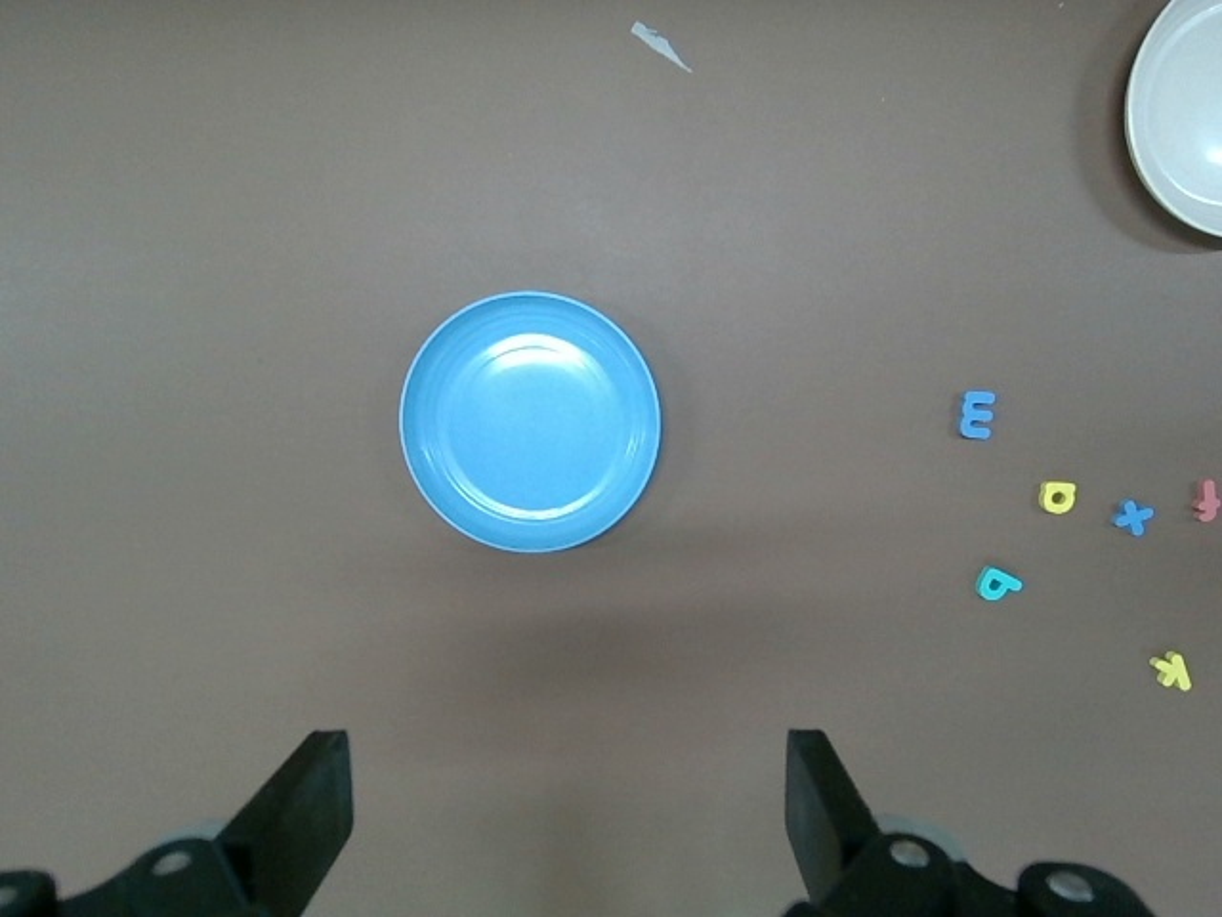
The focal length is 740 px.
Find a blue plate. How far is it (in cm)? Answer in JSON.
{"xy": [527, 411], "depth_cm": 57.7}
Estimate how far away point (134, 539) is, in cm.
59.8
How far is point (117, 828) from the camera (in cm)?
63.0
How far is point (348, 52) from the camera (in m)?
0.548
